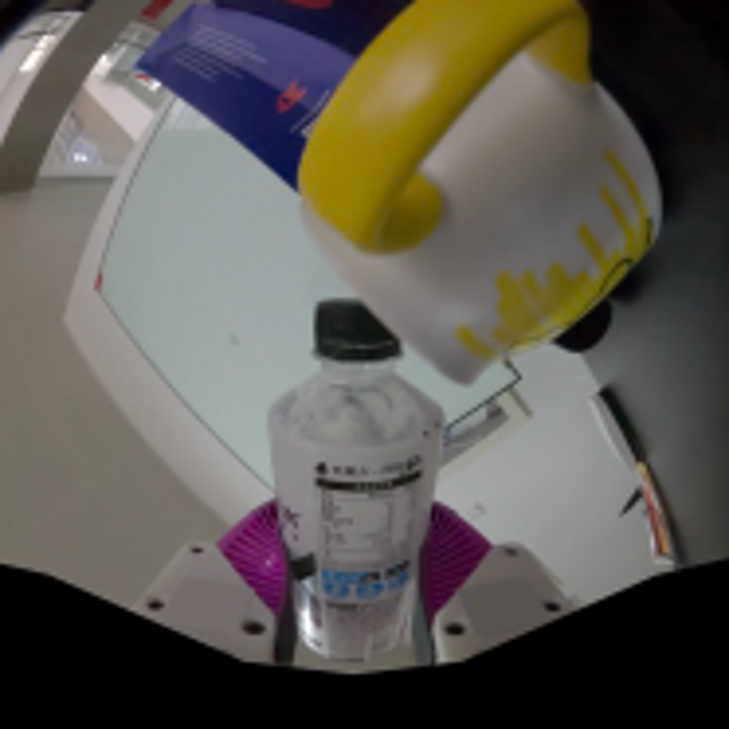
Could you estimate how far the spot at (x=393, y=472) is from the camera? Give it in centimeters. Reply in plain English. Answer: The camera sees the spot at (x=393, y=472) at a depth of 9.2cm.
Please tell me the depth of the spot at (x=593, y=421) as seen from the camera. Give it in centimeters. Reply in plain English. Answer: Seen from the camera, the spot at (x=593, y=421) lies at a depth of 116.6cm.
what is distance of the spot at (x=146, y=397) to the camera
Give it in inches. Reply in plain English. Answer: Looking through the camera, the spot at (x=146, y=397) is about 63.8in away.
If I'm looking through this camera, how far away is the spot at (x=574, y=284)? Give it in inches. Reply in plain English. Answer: Along the camera's viewing axis, the spot at (x=574, y=284) is 2.9in out.
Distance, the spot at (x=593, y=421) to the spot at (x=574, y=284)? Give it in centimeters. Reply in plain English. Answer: The spot at (x=593, y=421) and the spot at (x=574, y=284) are 143.5cm apart.
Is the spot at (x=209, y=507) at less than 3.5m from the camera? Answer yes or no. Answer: yes
